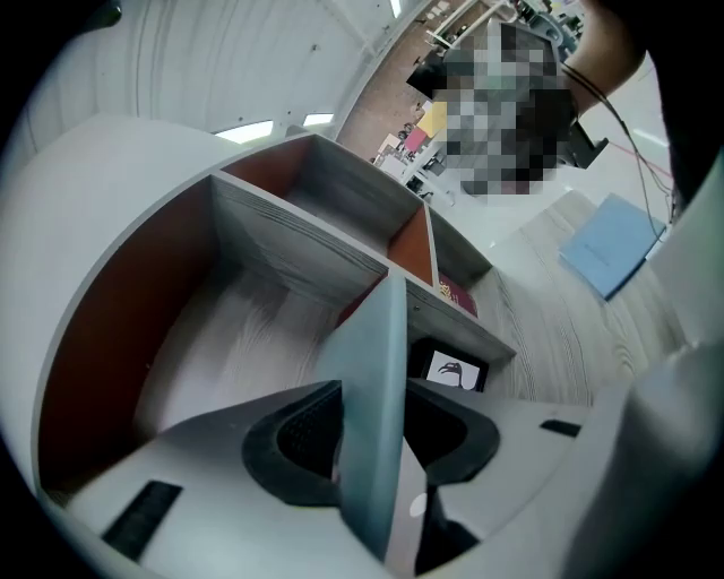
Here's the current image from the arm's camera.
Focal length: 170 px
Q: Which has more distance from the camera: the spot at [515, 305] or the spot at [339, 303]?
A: spot at [515, 305]
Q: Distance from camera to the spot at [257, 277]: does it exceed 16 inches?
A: No
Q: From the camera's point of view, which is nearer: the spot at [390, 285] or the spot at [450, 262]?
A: spot at [390, 285]
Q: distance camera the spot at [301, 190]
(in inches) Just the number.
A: 13.8
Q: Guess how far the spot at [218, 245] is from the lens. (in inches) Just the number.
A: 7.2
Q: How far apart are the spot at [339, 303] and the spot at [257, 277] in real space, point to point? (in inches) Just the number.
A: 5.0
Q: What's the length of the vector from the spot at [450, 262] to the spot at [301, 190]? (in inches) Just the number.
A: 16.9
